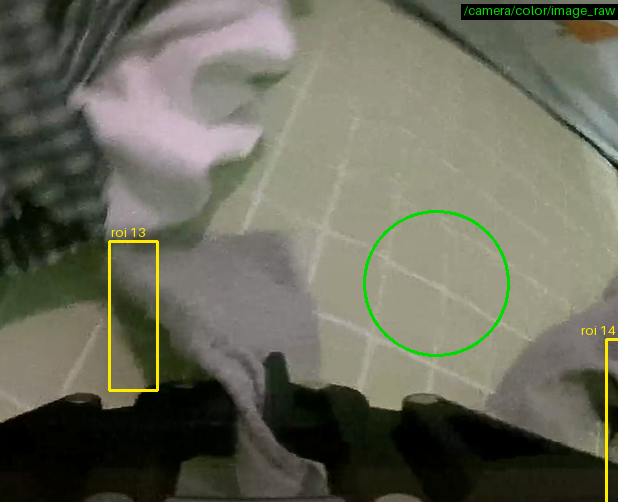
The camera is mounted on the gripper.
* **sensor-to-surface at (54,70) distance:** 11.8 cm.
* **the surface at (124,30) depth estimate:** 17.5 cm.
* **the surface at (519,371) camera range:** 25.3 cm.
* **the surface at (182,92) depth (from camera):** 19.1 cm.
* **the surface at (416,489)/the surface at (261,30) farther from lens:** The surface at (261,30).
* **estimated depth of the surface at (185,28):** 19.4 cm.
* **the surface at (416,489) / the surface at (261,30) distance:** 19.7 cm.
